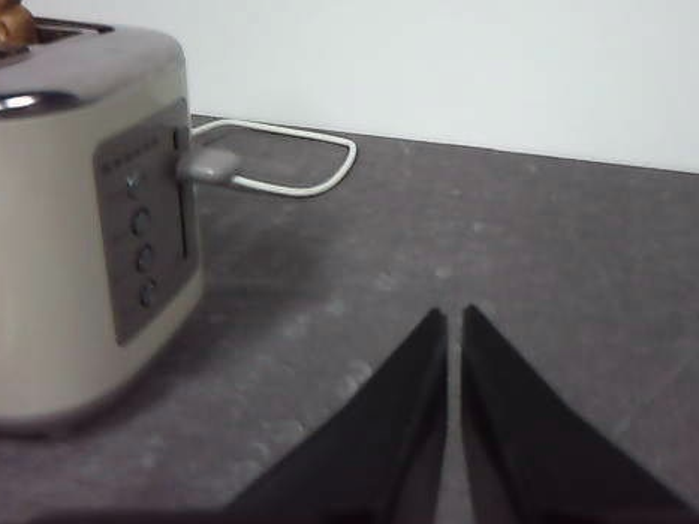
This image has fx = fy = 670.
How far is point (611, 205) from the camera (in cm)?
64.5
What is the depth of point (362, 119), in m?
0.774
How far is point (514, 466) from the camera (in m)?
0.073
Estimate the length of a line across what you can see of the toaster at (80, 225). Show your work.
Physical size ≈ 20.5 cm
Opposite edges: (80, 23), (80, 416)
Size in the image = 416 - 23 = 393 px
